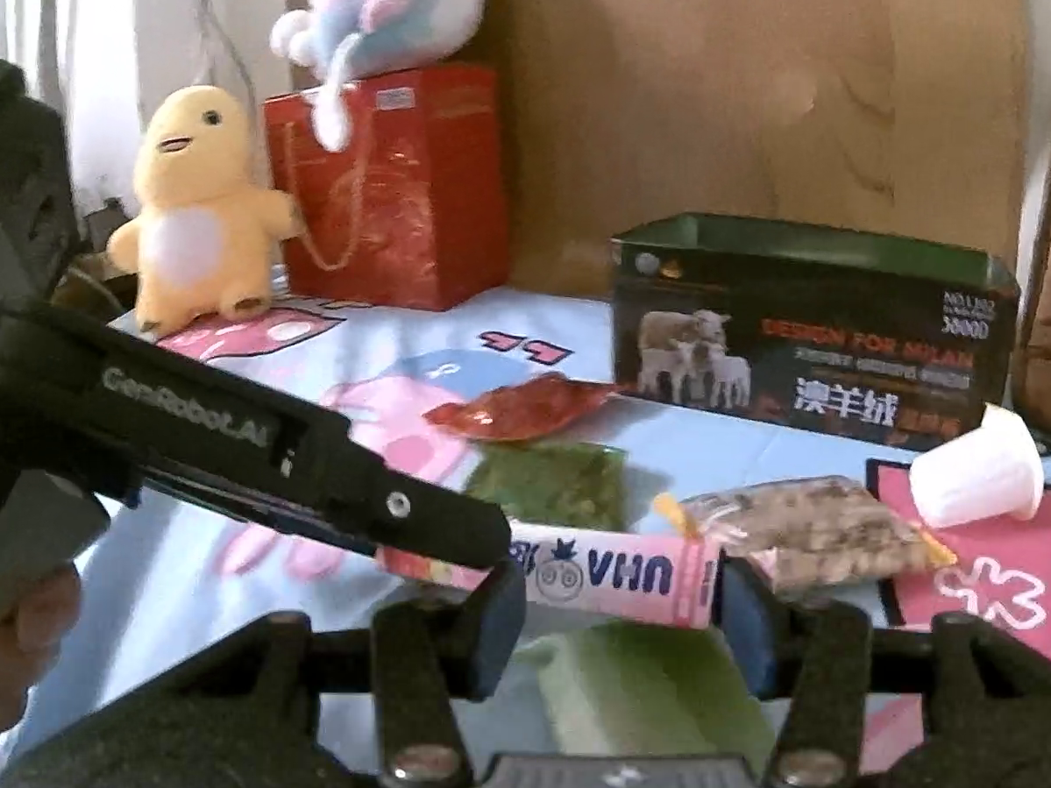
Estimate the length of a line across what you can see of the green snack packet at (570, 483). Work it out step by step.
True size ≈ 6.1 cm
Opposite edges: (472, 474), (624, 489)
Size in the image = √((624 − 472)² + (489 − 474)²) = 153 px
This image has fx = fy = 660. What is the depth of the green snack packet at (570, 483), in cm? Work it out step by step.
Distance = focal length × true size ÷ size in the image = 660 × 6.1 ÷ 153 = 26.3 cm
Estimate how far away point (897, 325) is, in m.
0.270
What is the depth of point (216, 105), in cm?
43.3
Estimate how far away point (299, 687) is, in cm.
6.8
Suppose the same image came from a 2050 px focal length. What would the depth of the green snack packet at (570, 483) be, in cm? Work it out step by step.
Distance = focal length × true size ÷ size in the image = 2050 × 6.1 ÷ 153 = 81.7 cm
